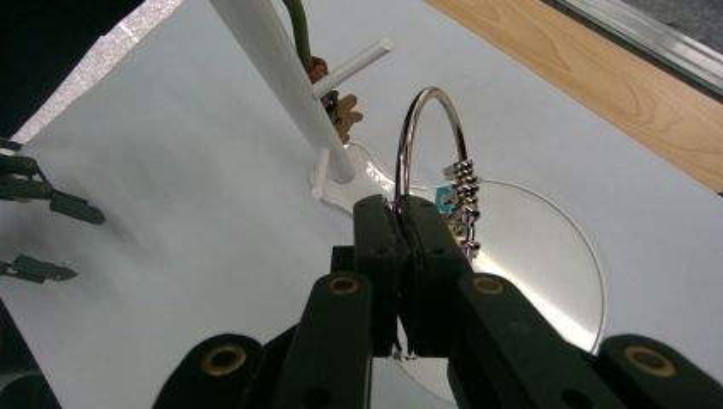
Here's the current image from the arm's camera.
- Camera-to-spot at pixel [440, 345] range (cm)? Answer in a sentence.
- Measured from the camera, the spot at pixel [440, 345] is 8.1 centimetres away.
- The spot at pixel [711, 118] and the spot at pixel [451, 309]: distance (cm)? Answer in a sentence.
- In the real scene, the spot at pixel [711, 118] and the spot at pixel [451, 309] are separated by 37.4 centimetres, point to point.
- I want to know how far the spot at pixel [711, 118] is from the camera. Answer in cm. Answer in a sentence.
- The distance from the camera to the spot at pixel [711, 118] comes out to 31.2 centimetres.
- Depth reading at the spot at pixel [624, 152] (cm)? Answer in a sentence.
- The spot at pixel [624, 152] has a depth from the camera of 29.6 centimetres.
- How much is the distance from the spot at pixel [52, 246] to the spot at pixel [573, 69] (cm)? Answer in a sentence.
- A string stretched from the spot at pixel [52, 246] to the spot at pixel [573, 69] would measure 53.5 centimetres.
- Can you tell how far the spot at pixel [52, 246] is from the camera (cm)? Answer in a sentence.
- The depth at the spot at pixel [52, 246] is 36.8 centimetres.
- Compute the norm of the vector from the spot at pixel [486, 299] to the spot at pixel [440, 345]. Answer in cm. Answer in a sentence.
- The 3D distance between the spot at pixel [486, 299] and the spot at pixel [440, 345] comes to 2.0 centimetres.
